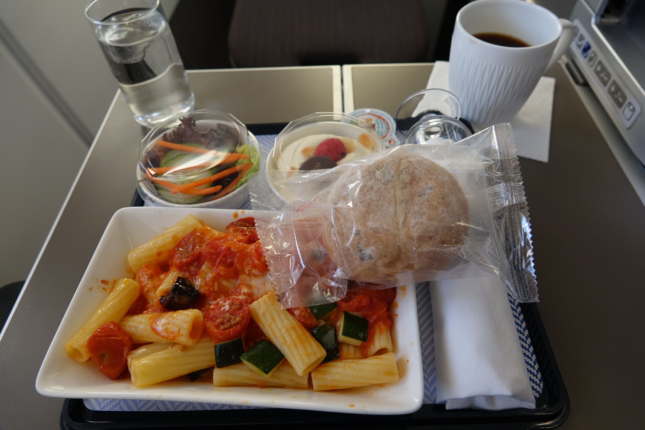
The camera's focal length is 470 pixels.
Judging by depth only, is the clear plastic wrapper at pixel (398,220) nearer to the viewer than the white paper napkin at pixel (524,119)?
Yes.
How far away from the viewer does the bread roll at pixel (395,219) sit? A rough figure will do. Use a full sentence.
The camera is separated from the bread roll at pixel (395,219) by 0.28 metres.
Distance from the bread roll at pixel (395,219) to the white paper napkin at pixel (524,119)? A rough figure will do. Use a full sentence.
The distance separating the white paper napkin at pixel (524,119) and the bread roll at pixel (395,219) is roughly 0.25 metres.
Relative to the camera, is the spot at pixel (21,115) nearer than the blue checked tray liner at pixel (425,350)?
No.
